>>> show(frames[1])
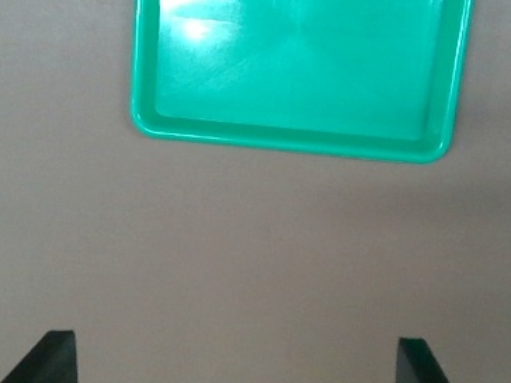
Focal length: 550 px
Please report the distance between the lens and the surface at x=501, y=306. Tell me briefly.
63.2 cm, roughly.

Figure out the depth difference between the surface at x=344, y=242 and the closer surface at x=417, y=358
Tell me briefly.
Close to 48.4 cm.

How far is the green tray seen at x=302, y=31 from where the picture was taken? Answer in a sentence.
It's roughly 56.2 cm from the lens.

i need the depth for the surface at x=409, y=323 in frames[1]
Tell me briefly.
Somewhere near 64.3 cm.

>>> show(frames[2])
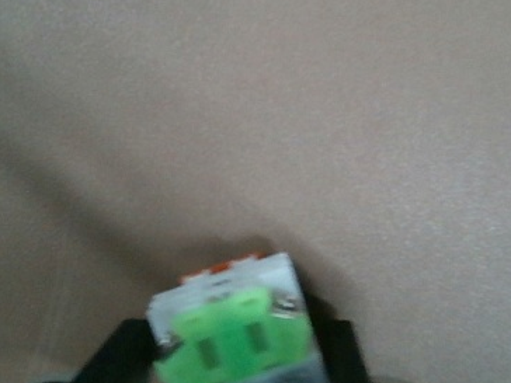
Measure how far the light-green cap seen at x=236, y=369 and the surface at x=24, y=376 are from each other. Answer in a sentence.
They're about 6.8 cm apart.

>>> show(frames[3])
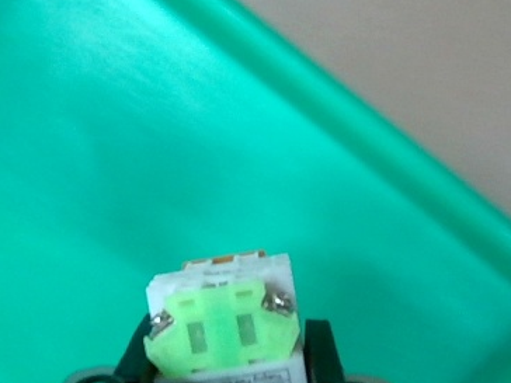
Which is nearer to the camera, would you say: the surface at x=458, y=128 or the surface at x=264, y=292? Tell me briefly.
Looks like the surface at x=264, y=292.

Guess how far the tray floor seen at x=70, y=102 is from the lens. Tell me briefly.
About 25.0 cm from the camera.

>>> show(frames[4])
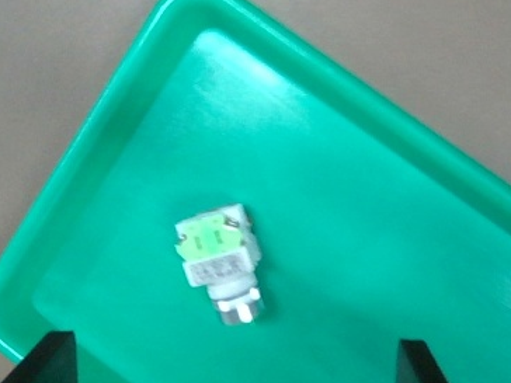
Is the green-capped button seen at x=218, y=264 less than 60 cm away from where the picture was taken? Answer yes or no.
yes

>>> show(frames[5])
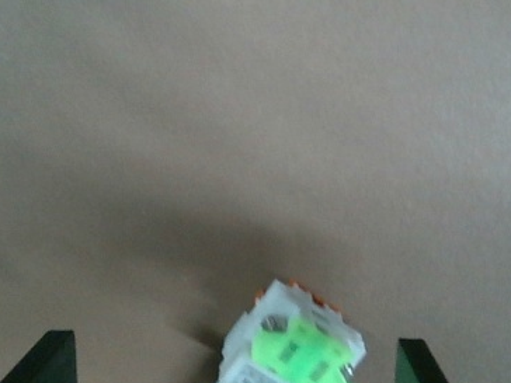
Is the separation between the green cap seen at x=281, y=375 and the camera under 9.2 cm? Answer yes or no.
no

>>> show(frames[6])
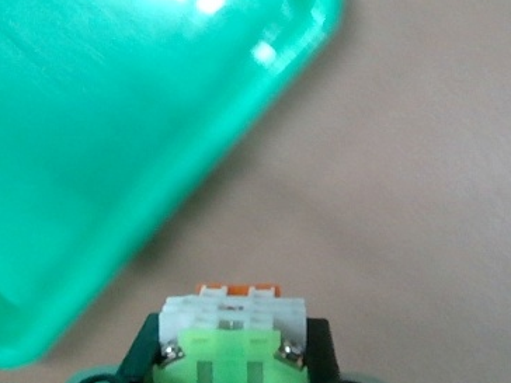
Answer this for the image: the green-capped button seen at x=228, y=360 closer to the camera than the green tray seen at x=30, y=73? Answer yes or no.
yes

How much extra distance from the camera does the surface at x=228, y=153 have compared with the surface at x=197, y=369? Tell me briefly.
13.4 cm.

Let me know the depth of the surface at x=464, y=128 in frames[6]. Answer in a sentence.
I'd estimate 24.4 cm.

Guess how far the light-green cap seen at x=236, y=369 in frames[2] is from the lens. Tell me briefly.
Depth: 12.5 cm.

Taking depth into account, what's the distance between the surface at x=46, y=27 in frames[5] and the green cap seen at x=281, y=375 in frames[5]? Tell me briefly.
approx 13.6 cm

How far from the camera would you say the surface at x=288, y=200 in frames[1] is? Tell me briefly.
Roughly 61.2 cm.

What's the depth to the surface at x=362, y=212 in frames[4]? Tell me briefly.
Close to 30.7 cm.

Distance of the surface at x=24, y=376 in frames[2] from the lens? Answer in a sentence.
The camera is 15.5 cm from the surface at x=24, y=376 in frames[2].

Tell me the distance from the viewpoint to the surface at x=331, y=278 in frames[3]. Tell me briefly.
About 24.5 cm from the camera.

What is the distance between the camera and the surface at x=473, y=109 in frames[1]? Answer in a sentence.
I'd say 57.5 cm.

